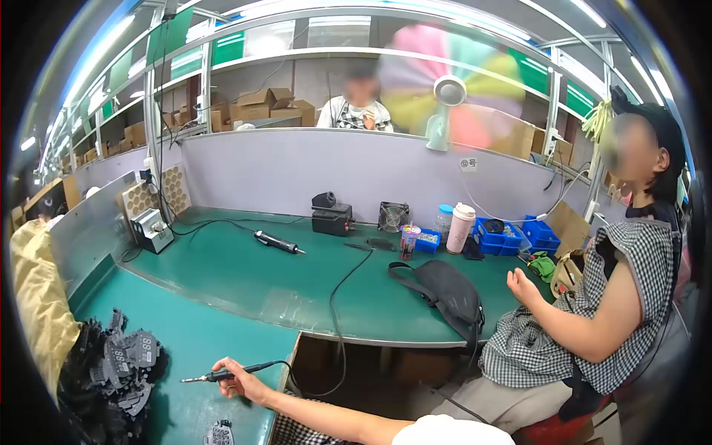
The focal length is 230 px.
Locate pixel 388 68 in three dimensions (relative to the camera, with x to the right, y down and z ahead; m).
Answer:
(0.092, -0.508, 0.573)

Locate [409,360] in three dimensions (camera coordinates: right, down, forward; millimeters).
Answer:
(214, 541, 832)

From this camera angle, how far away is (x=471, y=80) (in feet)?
1.525

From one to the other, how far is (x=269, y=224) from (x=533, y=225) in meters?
1.236

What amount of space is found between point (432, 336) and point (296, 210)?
0.812 m

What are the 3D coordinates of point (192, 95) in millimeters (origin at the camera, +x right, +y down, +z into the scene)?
(-2766, -2254, 2519)

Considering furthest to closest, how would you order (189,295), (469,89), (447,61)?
(189,295), (469,89), (447,61)

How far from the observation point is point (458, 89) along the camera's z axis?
19.58 inches

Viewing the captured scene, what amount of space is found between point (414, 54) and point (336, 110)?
96.4cm

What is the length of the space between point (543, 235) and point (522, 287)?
0.630m

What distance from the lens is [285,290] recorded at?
2.110 feet

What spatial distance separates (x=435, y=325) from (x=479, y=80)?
691 millimetres

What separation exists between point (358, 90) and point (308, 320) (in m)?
1.159

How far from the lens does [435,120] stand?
70.6 cm

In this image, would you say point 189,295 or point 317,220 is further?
point 317,220

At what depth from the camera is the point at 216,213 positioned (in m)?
1.011

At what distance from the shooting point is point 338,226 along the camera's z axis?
904 mm

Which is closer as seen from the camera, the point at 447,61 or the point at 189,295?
the point at 447,61

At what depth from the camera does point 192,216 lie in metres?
0.943

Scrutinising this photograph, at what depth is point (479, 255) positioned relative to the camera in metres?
0.856

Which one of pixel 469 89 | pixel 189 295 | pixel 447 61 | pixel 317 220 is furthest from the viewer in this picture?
pixel 317 220

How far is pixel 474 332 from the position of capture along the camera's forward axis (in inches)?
20.00

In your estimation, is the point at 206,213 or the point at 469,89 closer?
the point at 469,89
